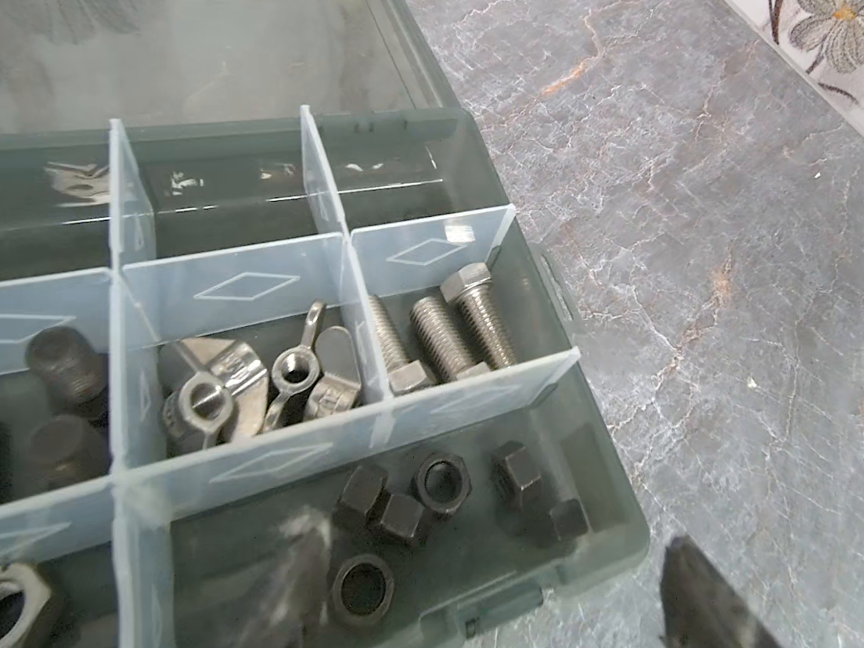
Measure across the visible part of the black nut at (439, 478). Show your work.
Actual size ≈ 2.1 cm
Edge pixels: (421, 462), (463, 501)
Size in the image = sqrt((463 - 421)^2 + (501 - 462)^2) = 57 px
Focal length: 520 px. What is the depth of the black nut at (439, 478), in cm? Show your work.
Depth = focal length * actual size / size in the image = 520 * 2.1 / 57 = 19.2 cm
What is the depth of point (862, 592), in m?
0.236
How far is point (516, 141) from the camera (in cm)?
33.2
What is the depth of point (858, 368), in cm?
30.7
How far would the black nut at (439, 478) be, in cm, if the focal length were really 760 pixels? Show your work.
Depth = focal length * actual size / size in the image = 760 * 2.1 / 57 = 28.0 cm
